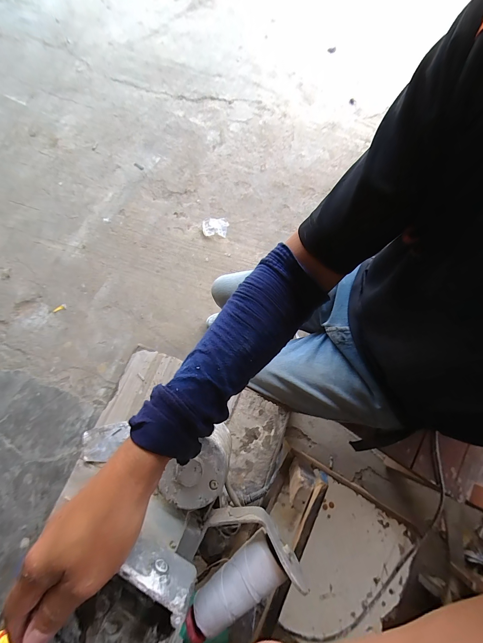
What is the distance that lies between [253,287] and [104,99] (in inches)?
69.13

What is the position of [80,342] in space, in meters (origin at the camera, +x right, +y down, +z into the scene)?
(-0.659, 0.088, 1.021)

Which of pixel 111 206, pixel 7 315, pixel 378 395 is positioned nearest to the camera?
pixel 378 395

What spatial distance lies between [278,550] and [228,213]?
3.934 feet

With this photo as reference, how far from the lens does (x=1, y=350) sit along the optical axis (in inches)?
39.02

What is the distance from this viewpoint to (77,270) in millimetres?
1085

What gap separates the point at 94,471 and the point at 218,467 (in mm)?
340

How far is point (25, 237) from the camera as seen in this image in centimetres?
112.0

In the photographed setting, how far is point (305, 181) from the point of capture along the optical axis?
1.227 meters

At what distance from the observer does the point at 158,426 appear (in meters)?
0.189

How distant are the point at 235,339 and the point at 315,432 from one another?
0.847 meters

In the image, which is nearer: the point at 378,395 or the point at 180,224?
the point at 378,395

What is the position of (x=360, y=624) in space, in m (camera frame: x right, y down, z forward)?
(0.259, 0.658, 0.540)

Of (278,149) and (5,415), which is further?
(278,149)

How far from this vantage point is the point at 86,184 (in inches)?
46.78

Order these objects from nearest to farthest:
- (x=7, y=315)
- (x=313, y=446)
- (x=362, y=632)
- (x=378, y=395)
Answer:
1. (x=378, y=395)
2. (x=362, y=632)
3. (x=313, y=446)
4. (x=7, y=315)

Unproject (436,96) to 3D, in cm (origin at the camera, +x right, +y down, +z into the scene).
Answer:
(13.7, -15.8, 17.5)

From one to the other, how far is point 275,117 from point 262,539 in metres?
1.718

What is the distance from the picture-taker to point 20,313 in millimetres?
1048

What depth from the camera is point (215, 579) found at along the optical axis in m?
0.290

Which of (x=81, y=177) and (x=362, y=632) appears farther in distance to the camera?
(x=81, y=177)

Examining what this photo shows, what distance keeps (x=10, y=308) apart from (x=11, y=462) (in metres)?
0.595

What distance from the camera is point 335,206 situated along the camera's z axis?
0.237 m
